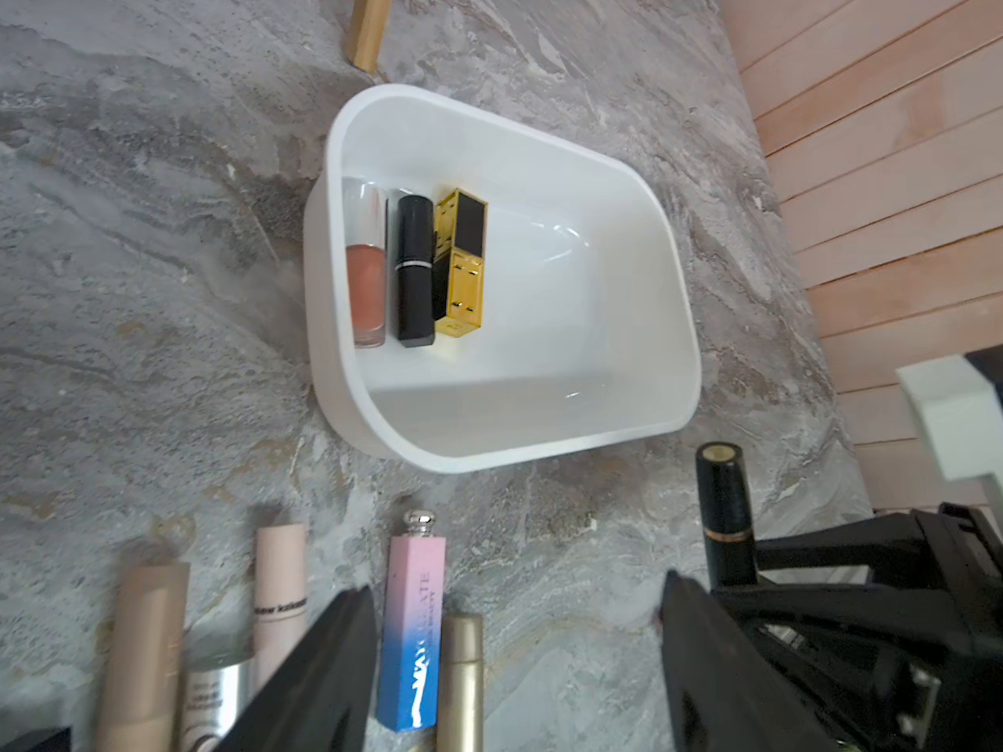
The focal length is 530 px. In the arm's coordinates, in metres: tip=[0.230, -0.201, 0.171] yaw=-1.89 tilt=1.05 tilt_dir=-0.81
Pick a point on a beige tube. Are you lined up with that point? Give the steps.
Beige tube: pixel (143, 661)
Where the gripper would land if lowered vertically: (271, 573)
Offset right in the image ≈ -0.035 m
Offset up in the image ≈ -0.024 m
Image right, in the arm's axes = (cos(yaw), sin(yaw)) = (cos(-1.89), sin(-1.89)) = (-0.314, -0.949)
Image up, in the arm's axes = (-sin(yaw), cos(yaw)) = (0.949, -0.314)
Move = offset right × image right + offset up × image up = -0.035 × (-0.314, -0.949) + (-0.024) × (0.949, -0.314) = (-0.012, 0.041) m
New position = tip + move = (0.230, -0.201) + (-0.012, 0.041) = (0.218, -0.160) m
Length of the move = √((-0.012)² + 0.041²) = 0.043 m
Lined up (within 0.02 m)? 0.043 ≥ 0.02, so no
